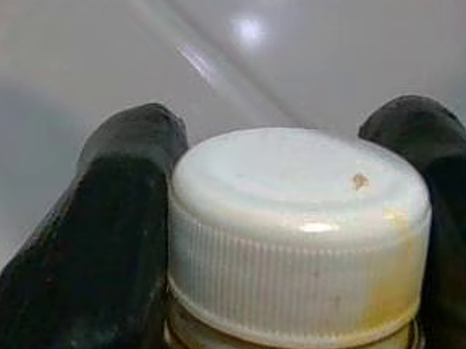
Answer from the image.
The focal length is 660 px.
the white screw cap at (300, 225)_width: 2.5 centimetres
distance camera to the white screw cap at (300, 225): 6.1 centimetres
